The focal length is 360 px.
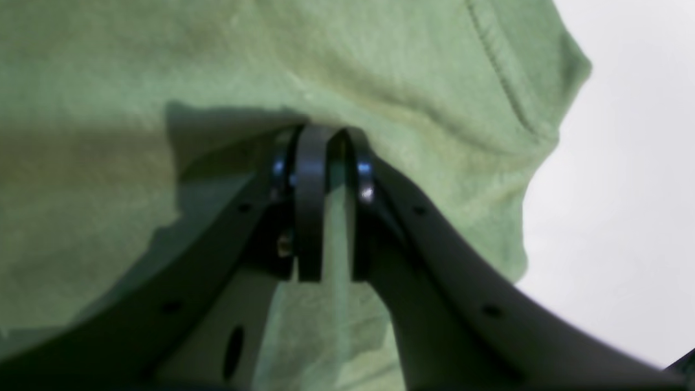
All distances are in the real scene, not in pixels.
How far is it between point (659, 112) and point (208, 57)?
0.640ft

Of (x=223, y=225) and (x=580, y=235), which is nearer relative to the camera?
(x=223, y=225)

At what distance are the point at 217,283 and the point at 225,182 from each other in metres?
0.06

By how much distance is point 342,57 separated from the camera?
117mm

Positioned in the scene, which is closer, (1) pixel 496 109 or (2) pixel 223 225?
(2) pixel 223 225

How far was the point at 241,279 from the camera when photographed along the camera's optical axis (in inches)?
2.69

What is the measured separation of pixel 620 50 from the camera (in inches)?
5.71

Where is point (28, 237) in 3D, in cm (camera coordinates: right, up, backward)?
(-9.8, -1.3, -10.4)

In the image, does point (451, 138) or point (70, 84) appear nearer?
point (70, 84)

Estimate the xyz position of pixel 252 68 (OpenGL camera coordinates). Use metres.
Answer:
(-0.031, 0.041, -0.112)

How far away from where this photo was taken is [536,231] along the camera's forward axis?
6.47 inches

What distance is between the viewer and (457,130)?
138 mm

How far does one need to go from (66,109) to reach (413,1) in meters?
0.11

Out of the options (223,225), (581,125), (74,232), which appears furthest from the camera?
(581,125)

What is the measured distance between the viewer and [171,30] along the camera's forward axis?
100 millimetres

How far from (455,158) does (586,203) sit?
3.07 inches

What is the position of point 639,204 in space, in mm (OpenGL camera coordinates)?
(146, -4, -184)

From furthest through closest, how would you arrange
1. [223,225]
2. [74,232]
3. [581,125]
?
[581,125]
[74,232]
[223,225]

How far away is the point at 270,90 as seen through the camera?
0.377ft

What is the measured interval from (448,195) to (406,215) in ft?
0.21

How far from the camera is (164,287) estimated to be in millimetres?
60

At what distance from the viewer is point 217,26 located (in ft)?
0.34
